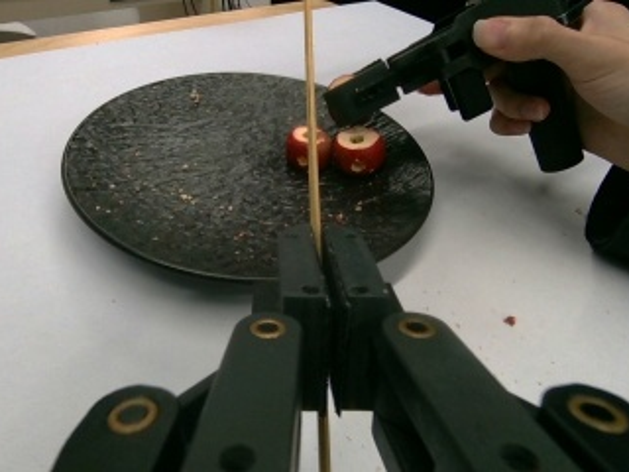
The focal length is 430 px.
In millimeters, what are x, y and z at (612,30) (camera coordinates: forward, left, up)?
(218, -142, 99)

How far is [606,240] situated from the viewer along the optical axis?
0.832ft

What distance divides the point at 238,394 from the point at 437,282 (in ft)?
0.60

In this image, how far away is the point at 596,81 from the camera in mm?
220

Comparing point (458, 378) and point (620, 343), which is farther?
point (620, 343)

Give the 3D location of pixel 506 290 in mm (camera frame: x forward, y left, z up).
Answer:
(228, -97, -28)

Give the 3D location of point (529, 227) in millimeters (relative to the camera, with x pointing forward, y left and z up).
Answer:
(271, -129, 5)

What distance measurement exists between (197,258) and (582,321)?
0.19 meters

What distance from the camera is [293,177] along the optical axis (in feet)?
0.84

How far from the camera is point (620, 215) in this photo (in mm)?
266

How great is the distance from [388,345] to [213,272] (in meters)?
0.12

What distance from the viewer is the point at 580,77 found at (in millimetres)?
221

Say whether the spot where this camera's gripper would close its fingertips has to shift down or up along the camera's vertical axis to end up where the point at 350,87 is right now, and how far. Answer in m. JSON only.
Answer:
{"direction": "up", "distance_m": 0.092}

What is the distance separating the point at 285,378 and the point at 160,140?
23.4cm

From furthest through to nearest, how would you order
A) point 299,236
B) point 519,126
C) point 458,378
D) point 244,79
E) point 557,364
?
point 244,79
point 519,126
point 557,364
point 299,236
point 458,378

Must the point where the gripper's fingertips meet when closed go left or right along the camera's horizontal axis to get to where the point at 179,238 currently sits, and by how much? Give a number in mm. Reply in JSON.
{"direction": "left", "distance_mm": 62}

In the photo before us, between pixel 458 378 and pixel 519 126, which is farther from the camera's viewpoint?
pixel 519 126

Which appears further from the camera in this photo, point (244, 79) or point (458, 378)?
point (244, 79)

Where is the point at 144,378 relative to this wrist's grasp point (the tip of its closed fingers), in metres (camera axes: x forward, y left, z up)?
(0.046, 0.065, -0.048)

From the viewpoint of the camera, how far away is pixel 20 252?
19.4 centimetres

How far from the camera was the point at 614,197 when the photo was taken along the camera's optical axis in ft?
0.88

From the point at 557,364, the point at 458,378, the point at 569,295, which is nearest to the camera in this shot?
the point at 458,378

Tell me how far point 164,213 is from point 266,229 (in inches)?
2.08

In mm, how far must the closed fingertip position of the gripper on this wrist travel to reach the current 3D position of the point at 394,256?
128

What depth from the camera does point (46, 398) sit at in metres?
0.15

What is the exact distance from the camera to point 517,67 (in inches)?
9.71

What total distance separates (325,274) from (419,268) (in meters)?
0.14
